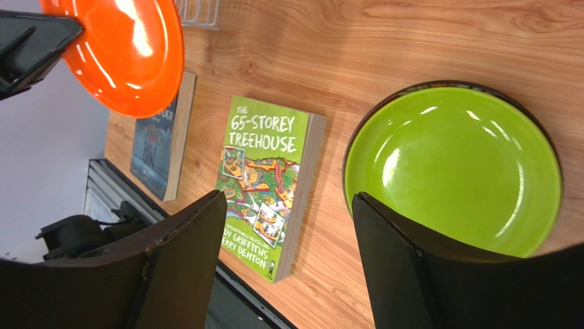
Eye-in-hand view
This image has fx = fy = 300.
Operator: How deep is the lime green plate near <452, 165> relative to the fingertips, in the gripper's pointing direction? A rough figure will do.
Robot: About 67 millimeters.
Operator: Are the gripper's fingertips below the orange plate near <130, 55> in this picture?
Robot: Yes.
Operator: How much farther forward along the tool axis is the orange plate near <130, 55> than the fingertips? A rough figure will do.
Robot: About 158 millimeters.
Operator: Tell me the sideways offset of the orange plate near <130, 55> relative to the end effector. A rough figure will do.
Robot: Left: 141 millimeters.
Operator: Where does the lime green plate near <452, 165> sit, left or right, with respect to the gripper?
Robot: Right.
